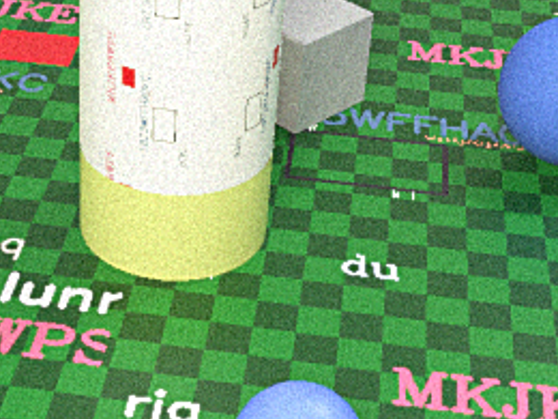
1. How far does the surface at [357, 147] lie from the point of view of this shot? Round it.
0.64 meters
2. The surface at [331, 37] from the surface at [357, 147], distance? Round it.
0.05 meters
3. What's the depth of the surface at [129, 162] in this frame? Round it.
0.52 meters
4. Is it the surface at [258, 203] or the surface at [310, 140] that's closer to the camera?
The surface at [258, 203]
